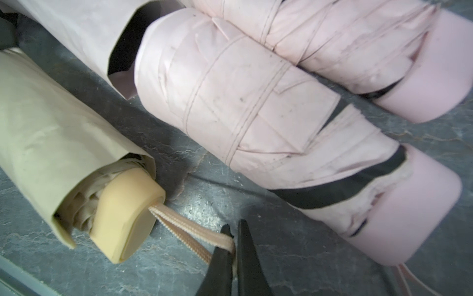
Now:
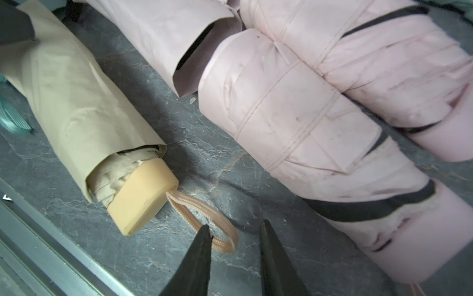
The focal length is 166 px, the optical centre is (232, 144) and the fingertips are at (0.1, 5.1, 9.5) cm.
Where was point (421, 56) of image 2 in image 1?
[372, 8]
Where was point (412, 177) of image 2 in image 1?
[378, 145]
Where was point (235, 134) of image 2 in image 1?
[184, 129]
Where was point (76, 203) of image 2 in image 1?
[34, 235]
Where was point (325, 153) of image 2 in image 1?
[277, 134]
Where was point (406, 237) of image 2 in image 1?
[382, 214]
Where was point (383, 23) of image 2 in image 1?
out of view
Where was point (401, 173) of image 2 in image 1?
[366, 143]
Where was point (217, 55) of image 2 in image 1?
[146, 42]
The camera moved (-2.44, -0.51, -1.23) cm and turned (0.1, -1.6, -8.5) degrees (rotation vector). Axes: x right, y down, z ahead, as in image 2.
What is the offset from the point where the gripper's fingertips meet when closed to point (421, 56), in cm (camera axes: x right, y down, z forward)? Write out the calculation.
Same point in image 1: (372, 8)
Lens distortion: small
Corrected for the turn = (372, 8) rotated by (-0.1, 1.6, 8.5) degrees = (399, 28)
Disparity in y = 28 - 56 = -28 px
Pixels from centre = 28 - 144 = -116 px
Depth = (focal length · move down - pixels from centre · move ahead) / disparity = (166 · (-0.51) - (-116) · (-1.23)) / (-28) = (-84.66 - 142.68) / (-28) = -227.34 / (-28) = 8.1 cm
Right of the camera ≈ 9.3 cm
Down from the camera ≈ -4.0 cm
From the fingertips = (right, down, depth) - fingertips = (9.3, -4.0, 8.1) - (0.1, 5.1, 9.5) = (9.2, -9.1, -1.4) cm
Between the fingers? no
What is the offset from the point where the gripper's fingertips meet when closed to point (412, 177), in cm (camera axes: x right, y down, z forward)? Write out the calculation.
Same point in image 1: (378, 145)
Lens distortion: small
Corrected for the turn = (378, 145) rotated by (-0.1, 1.6, 8.5) degrees = (385, 168)
Disparity in x = 385 - 412 = -27 px
Pixels from centre = 385 - 232 = 153 px
Depth = (focal length · move right - pixels from centre · move ahead) / disparity = (166 · (-2.44) - 153 · (-1.23)) / (-27) = (-405.04 - (-188.19)) / (-27) = -216.85 / (-27) = 8.0 cm
Right of the camera = (x - centre x) · depth / focal length = (412 - 232) · 8.0 / 166 = 8.7 cm
Down from the camera = (y - centre y) · depth / focal length = (177 - 144) · 8.0 / 166 = 1.6 cm
From the fingertips = (right, down, depth) - fingertips = (8.7, 1.6, 8.0) - (0.1, 5.1, 9.5) = (8.6, -3.5, -1.5) cm
Between the fingers? no
